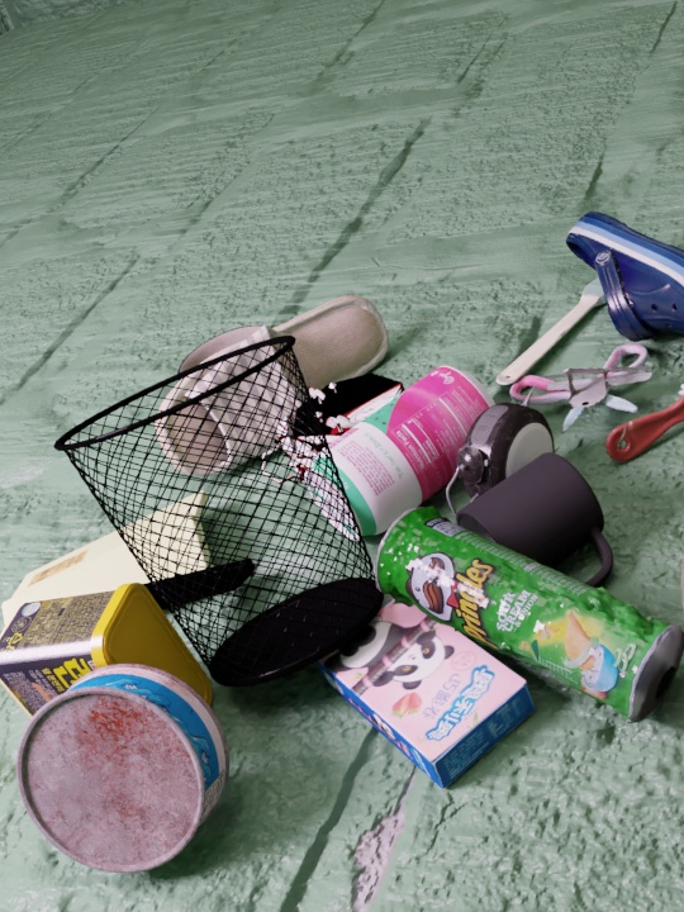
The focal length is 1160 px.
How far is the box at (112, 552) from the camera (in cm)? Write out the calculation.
Edges: (1, 609), (208, 549)
Real size across the line of sight ≈ 19.0 cm
Size in pixels = √((208 - 1)² + (609 - 549)²) = 216 px
Depth = focal length × real size / size in pixels = 1160 × 19.0 / 216 = 102.0 cm
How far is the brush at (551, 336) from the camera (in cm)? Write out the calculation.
Edges: (502, 385), (601, 286)
Real size across the line of sight ≈ 14.2 cm
Size in pixels = √((601 - 502)² + (385 - 286)²) = 140 px
Depth = focal length × real size / size in pixels = 1160 × 14.2 / 140 = 117.7 cm
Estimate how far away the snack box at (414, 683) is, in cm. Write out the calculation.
Edges: (372, 619), (499, 739)
Real size across the line of sight ≈ 12.5 cm
Size in pixels = √((499 - 372)² + (739 - 619)²) = 175 px
Depth = focal length × real size / size in pixels = 1160 × 12.5 / 175 = 82.9 cm
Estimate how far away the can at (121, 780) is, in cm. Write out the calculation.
Edges: (16, 767), (227, 767)
Real size across the line of sight ≈ 14.1 cm
Size in pixels = 227 - 16 = 211 px
Depth = focal length × real size / size in pixels = 1160 × 14.1 / 211 = 77.5 cm
